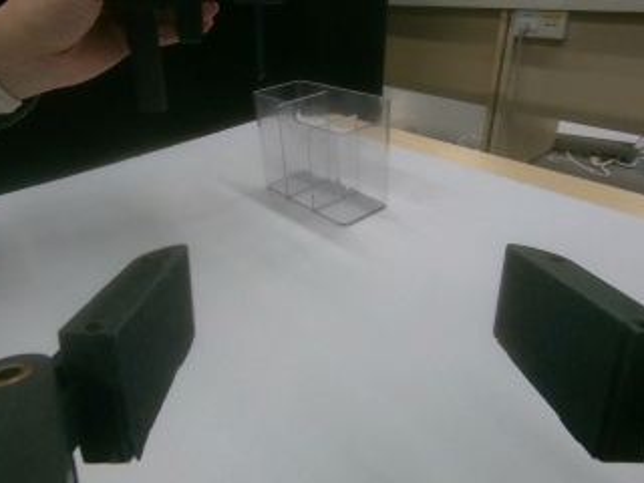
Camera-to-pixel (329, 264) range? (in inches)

13.7 inches

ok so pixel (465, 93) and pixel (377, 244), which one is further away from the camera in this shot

Pixel (465, 93)

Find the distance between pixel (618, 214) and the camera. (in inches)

15.6 inches

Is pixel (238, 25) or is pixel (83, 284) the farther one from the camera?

Pixel (238, 25)

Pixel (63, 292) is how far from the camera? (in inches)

13.1 inches

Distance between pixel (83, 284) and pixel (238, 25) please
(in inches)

35.7 inches

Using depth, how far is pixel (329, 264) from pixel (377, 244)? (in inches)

2.0 inches

